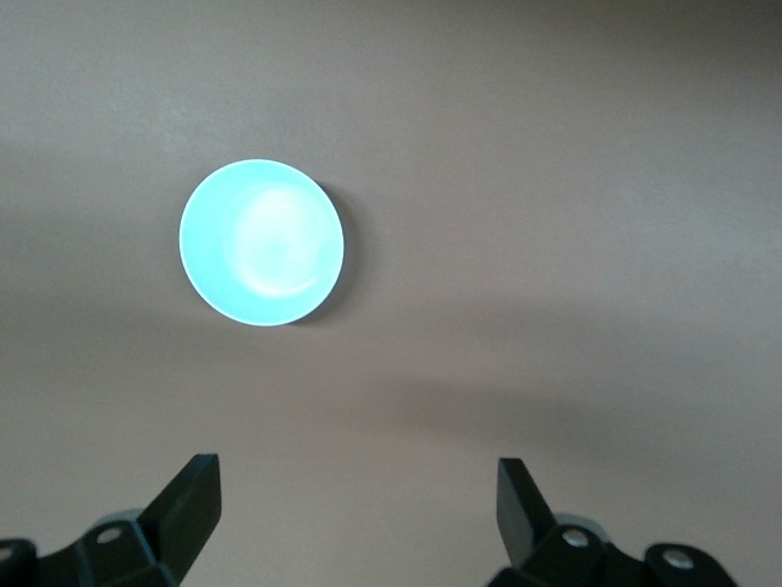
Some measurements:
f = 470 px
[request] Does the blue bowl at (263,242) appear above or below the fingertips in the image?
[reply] Above
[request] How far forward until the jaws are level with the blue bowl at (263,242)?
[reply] Around 22.6cm
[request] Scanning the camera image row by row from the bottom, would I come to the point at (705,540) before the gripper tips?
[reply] Yes
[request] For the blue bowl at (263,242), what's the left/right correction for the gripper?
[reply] 9.2cm left
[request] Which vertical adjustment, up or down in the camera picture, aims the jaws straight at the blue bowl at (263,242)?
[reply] Up
